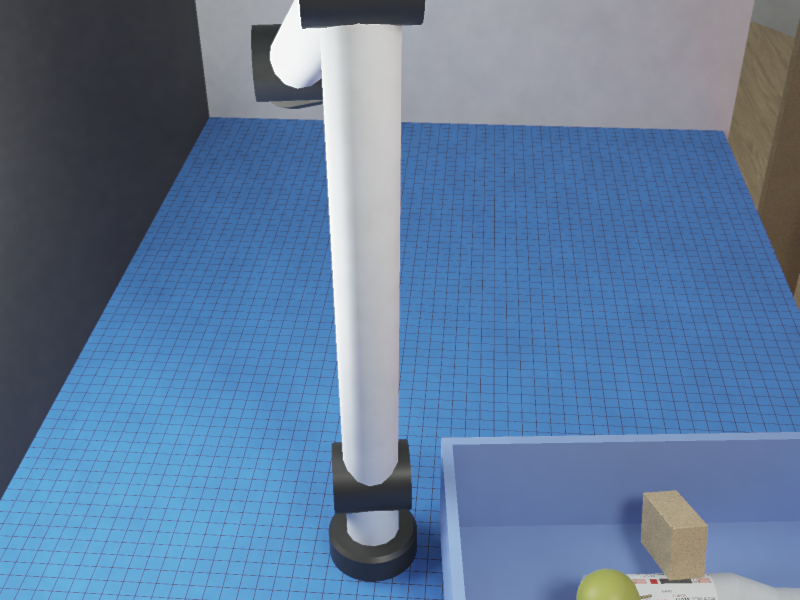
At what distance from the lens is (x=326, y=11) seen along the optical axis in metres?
0.607

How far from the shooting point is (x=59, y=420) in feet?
4.033

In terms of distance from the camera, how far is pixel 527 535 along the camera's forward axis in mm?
1070

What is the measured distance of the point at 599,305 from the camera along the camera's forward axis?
55.86 inches

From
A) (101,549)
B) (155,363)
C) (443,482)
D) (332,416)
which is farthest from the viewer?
(155,363)

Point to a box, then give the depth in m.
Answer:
(674, 535), 0.932 m

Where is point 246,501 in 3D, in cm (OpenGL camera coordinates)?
(-16.7, -22.0, -111.7)

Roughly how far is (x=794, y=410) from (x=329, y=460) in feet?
1.843

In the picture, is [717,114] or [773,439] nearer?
[773,439]

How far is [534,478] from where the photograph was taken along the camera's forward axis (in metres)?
1.042

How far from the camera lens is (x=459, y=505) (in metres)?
1.063

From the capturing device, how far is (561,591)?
1.010 metres

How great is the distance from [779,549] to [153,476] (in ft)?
2.217

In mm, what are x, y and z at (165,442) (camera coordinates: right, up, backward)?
(-274, -166, -1196)

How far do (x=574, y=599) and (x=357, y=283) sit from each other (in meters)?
0.429

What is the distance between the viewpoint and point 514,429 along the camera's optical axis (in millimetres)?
1210

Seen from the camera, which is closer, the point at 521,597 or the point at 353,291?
the point at 353,291

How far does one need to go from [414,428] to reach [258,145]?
0.805m
